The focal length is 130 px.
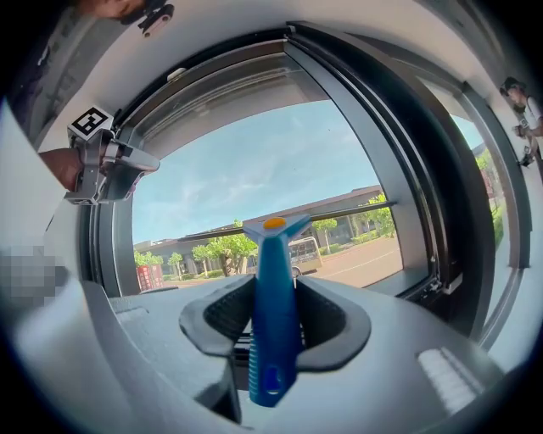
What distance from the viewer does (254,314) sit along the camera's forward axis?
2.92 inches

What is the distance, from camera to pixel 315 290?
70 millimetres

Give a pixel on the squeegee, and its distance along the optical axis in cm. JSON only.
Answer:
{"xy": [274, 297], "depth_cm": 8.0}

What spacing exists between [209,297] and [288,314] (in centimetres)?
5.0

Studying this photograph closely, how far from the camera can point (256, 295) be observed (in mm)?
83

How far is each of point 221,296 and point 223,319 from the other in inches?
0.65

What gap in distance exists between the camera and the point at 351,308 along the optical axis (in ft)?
0.157

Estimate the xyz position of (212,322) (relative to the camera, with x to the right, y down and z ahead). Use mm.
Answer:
(-32, 54, 51)

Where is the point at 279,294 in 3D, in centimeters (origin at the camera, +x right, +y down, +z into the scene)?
(0.3, 5.5, 8.1)

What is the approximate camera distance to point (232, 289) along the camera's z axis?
6.8 centimetres

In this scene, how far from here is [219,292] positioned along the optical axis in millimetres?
62

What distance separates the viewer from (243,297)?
75 mm

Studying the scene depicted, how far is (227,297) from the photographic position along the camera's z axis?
2.45 inches

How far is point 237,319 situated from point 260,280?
0.033 metres
